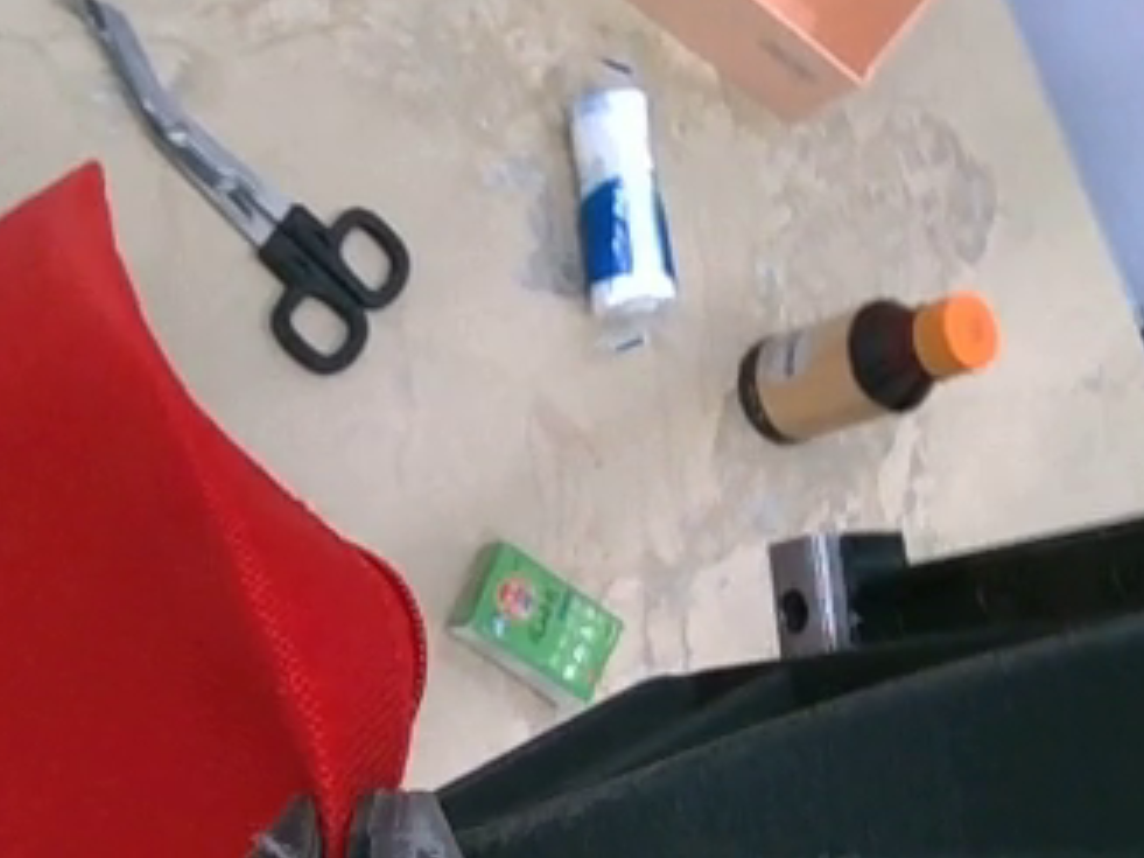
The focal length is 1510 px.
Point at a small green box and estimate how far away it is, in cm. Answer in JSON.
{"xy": [523, 618], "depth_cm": 51.5}
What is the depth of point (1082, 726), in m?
0.13
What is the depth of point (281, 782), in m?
0.15
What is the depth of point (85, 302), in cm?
20.1
